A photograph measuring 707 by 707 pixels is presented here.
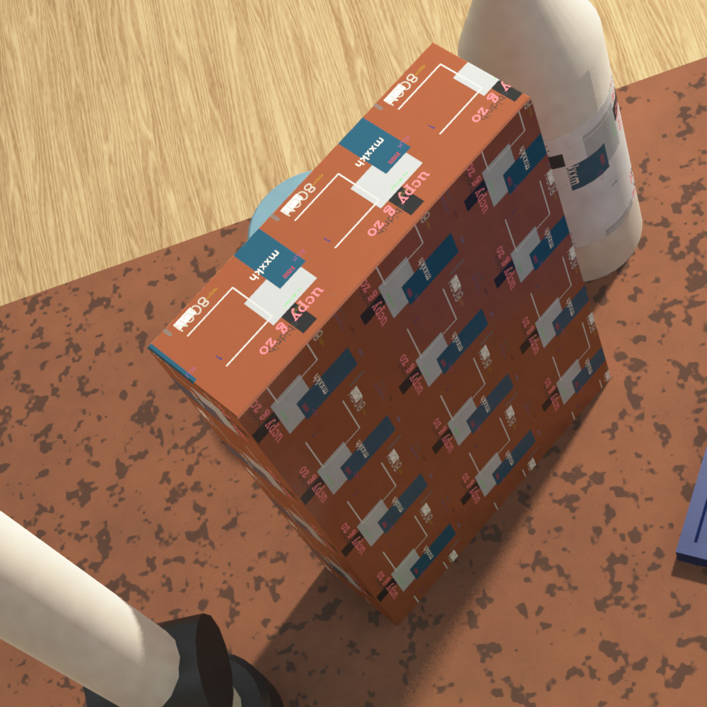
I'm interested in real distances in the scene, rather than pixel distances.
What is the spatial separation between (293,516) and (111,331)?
27.4 centimetres

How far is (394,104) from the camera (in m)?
0.716

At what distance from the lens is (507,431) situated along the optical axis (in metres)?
0.867

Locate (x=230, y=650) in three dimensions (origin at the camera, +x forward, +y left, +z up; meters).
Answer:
(0.918, 0.071, -0.171)

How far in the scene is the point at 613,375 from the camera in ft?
3.064

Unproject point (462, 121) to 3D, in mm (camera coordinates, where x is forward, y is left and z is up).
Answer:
(701, -48, 102)

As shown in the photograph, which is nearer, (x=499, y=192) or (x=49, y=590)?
(x=49, y=590)

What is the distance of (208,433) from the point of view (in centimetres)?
98.9

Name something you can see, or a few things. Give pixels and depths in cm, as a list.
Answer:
- box (399,332): 72.3 cm

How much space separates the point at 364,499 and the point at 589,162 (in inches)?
9.06

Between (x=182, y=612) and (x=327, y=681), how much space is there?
0.102 metres

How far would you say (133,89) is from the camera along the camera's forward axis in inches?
78.15

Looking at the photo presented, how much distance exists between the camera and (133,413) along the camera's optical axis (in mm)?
1011

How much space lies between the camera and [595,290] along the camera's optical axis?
37.92 inches

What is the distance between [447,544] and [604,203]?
0.696ft

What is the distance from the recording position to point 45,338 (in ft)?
3.468

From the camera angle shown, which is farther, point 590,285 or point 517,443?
point 590,285

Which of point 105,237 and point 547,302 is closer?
point 547,302
